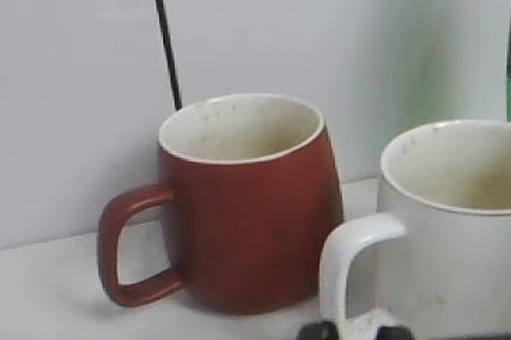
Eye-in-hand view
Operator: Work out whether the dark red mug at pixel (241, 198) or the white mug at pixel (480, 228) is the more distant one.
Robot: The dark red mug is deeper.
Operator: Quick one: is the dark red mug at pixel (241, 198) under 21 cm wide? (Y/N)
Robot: Y
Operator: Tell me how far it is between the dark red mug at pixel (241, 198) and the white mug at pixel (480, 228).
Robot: About 0.106 m, straight-line.
